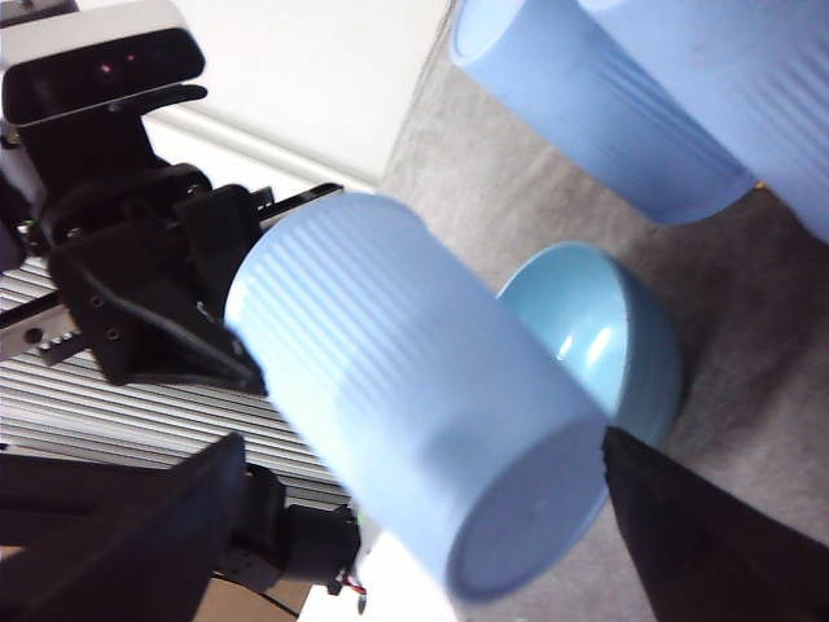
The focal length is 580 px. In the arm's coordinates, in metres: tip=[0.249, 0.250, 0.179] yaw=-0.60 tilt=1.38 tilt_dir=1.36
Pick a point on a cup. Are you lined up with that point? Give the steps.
Cup: pixel (403, 390)
Where the gripper would land if it went straight down: right of the picture
Offset right in the picture: about -0.011 m
Offset up in the picture: about 0.022 m
Picture right, in the arm's axes = (cos(yaw), sin(yaw)) = (cos(-0.60), sin(-0.60)) = (0.825, -0.565)
Picture up, in the arm's axes = (-sin(yaw), cos(yaw)) = (0.565, 0.825)
Move = offset right * picture right + offset up * picture up = -0.011 * (0.825, -0.565) + 0.022 * (0.565, 0.825) = (0.003, 0.024) m
Goal = tip + move = (0.249, 0.250) + (0.003, 0.024) = (0.252, 0.274) m
Length of the move = sqrt(0.003^2 + 0.024^2) = 0.024 m
Lined up (within 0.02 m)? 0.024 >= 0.02, so no
